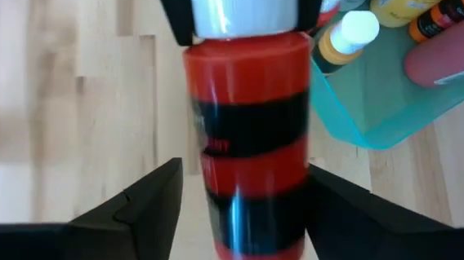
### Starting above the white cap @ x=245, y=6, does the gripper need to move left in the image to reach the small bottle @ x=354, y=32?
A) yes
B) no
B) no

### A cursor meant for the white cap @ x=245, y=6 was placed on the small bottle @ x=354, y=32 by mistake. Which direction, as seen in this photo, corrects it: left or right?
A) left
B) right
A) left

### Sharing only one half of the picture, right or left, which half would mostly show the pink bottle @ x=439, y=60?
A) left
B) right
B) right

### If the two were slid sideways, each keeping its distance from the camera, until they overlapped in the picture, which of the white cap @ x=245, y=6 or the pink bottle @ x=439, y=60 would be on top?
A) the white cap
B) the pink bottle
A) the white cap

